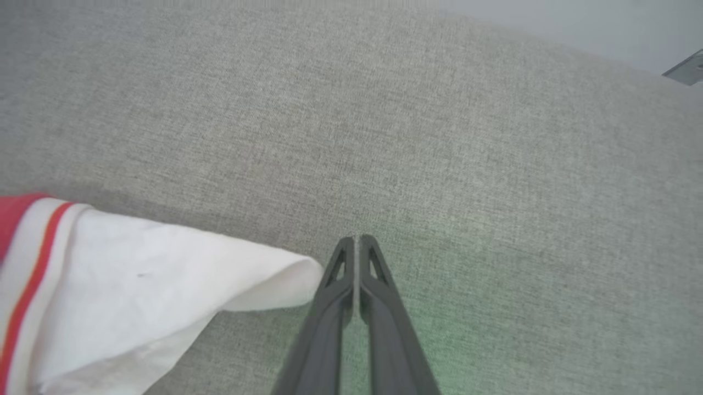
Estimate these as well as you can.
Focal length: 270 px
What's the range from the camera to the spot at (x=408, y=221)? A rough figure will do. 127 mm
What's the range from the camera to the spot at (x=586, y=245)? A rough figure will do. 129 mm
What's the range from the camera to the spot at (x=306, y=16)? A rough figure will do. 161 mm
